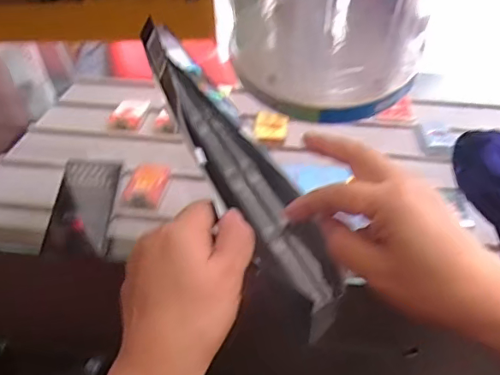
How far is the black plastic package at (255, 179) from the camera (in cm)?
37.0
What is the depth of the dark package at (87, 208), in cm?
46.0
